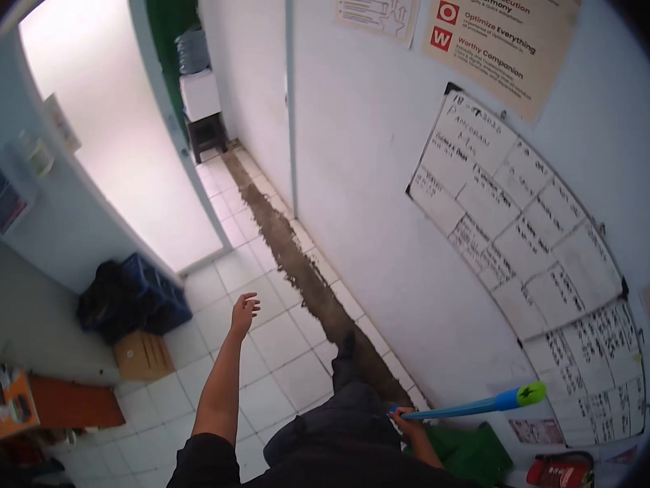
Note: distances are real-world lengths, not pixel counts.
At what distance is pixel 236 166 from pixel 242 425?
85.19 inches

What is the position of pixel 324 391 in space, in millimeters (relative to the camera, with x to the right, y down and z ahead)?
(5, 894, 1323)

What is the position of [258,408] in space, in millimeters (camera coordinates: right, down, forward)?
(-393, 990, 1227)

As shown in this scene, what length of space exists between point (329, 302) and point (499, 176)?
1.364 metres

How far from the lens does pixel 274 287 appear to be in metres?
1.657

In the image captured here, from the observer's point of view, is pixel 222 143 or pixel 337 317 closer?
pixel 337 317

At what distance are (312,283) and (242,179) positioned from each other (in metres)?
1.176

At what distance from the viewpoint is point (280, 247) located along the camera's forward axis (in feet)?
5.954

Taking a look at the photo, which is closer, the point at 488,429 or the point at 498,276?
the point at 498,276

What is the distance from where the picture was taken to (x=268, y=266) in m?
1.740

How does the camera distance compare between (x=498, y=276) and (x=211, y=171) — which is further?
(x=211, y=171)

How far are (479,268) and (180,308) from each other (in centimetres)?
156.7

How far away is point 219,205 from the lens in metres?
1.970

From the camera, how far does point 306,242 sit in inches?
73.26

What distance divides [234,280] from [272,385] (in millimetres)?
776

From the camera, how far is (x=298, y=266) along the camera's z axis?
1.751 m

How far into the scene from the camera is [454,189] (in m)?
0.575

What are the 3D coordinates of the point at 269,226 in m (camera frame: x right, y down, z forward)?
(-0.432, -0.140, 1.901)

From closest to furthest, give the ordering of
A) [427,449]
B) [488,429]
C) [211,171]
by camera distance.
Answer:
[427,449]
[488,429]
[211,171]

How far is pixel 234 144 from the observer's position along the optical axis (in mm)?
2379

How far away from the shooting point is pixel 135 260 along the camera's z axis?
1.001 meters

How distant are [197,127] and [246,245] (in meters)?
1.347

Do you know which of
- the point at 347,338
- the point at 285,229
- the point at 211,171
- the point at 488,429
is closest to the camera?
the point at 488,429
